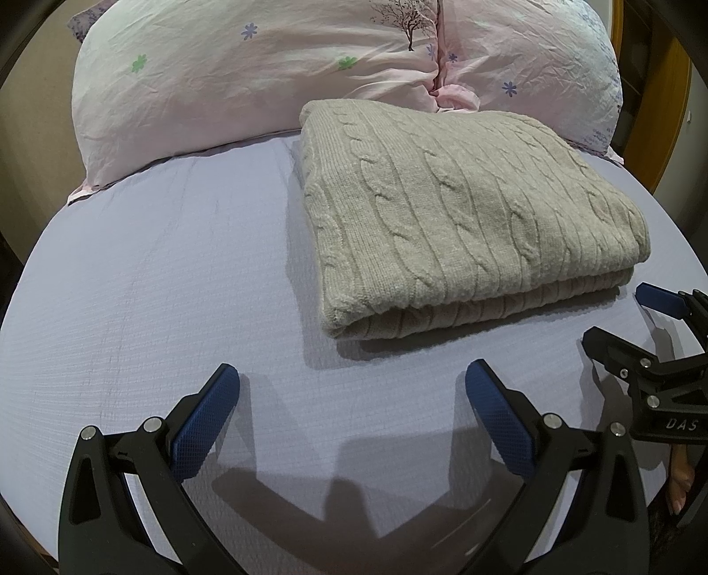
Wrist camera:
[request] How far away does the lavender bed sheet @ (155,274) sit from the point where this was shot? No need to be exact. Answer in a sentence.
[reply] The z-distance from the camera to the lavender bed sheet @ (155,274) is 137 millimeters.
[request] Farther one, the spot at (413,433) or the spot at (254,152)? Answer in a sentence.
[reply] Given the spot at (413,433) and the spot at (254,152), the farther one from the lens is the spot at (254,152).
[request] Is the spot at (519,161) nearer to the camera than the spot at (452,103), or the other way round? Answer in a sentence.
[reply] Of the spot at (452,103) and the spot at (519,161), the camera is closer to the spot at (519,161).
[request] For the spot at (234,127) and the spot at (556,340), whose distance to the camera is larger? Answer in a sentence.
[reply] When the spot at (234,127) and the spot at (556,340) are compared by camera distance, the farther is the spot at (234,127).
